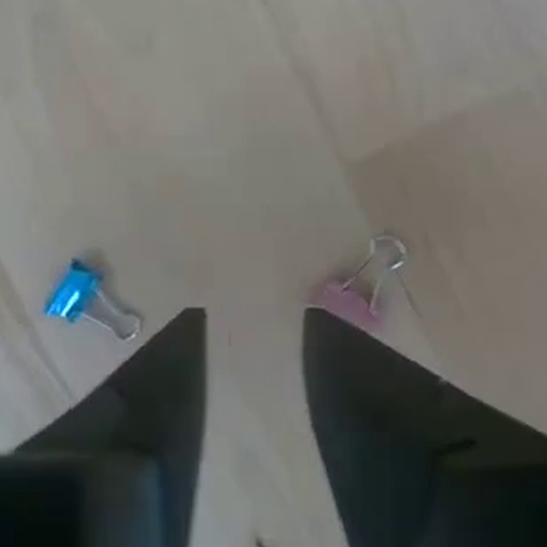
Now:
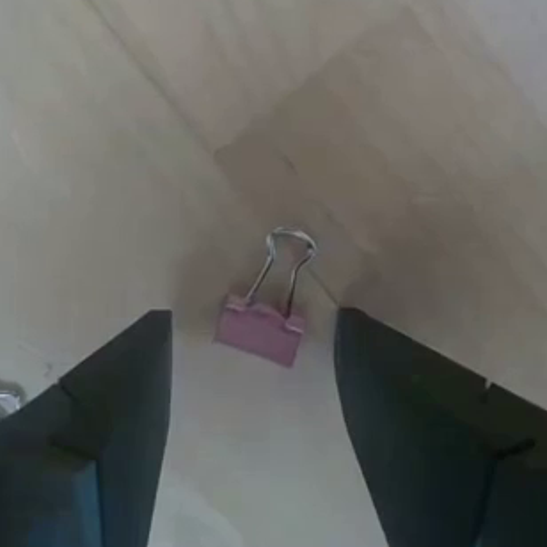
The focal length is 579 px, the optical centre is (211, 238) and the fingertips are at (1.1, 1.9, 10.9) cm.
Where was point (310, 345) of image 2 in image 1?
[382, 329]
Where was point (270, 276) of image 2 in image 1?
[365, 271]
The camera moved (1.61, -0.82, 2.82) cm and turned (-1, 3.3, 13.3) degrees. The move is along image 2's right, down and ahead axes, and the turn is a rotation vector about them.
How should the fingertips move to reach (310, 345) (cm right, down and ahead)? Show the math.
Match in image 1: (382, 329)
Lens distortion: small
With the camera's turn undone = (382, 329) rotated by (1, -3.3, -13.3) degrees = (361, 280)
Disparity in y = 280 − 345 = -65 px
Pixels from centre = 280 − 238 = 42 px
Depth = (focal length × move down − pixels from centre × move ahead) ÷ disparity = (579 × (-0.82) − 42 × 2.82) ÷ (-65) = (-474.78 − 118.44) ÷ (-65) = -593.22 ÷ (-65) = 9.1 cm
Right of the camera = (x − centre x) × depth ÷ focal length = (310 − 211) × 9.1 ÷ 579 = 1.6 cm
Down from the camera = (y − centre y) × depth ÷ focal length = (345 − 238) × 9.1 ÷ 579 = 1.7 cm
From the fingertips = (right, down, depth) − fingertips = (1.6, 1.7, 9.1) − (1.1, 1.9, 10.9) = (0.5, -0.2, -1.8) cm
Would closing now pinch that exact spot? yes
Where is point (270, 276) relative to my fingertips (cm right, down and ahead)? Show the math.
Match in image 1: (365, 271)
Lens distortion: small
With the camera's turn undone = (365, 271) rotated by (1, -3.3, -13.3) degrees = (332, 229)
Disparity in x = 332 − 270 = 62 px
Pixels from centre = 332 − 211 = 121 px
Depth = (focal length × move right − pixels from centre × move ahead) ÷ disparity = (579 × 1.61 − 121 × 2.82) ÷ 62 = (932.19 − 341.22) ÷ 62 = 590.97 ÷ 62 = 9.5 cm
Right of the camera = (x − centre x) × depth ÷ focal length = (270 − 211) × 9.5 ÷ 579 = 1.0 cm
Down from the camera = (y − centre y) × depth ÷ focal length = (276 − 238) × 9.5 ÷ 579 = 0.6 cm
From the fingertips = (right, down, depth) − fingertips = (1.0, 0.6, 9.5) − (1.1, 1.9, 10.9) = (-0.1, -1.3, -1.4) cm
Would closing now pinch that exact spot? maybe
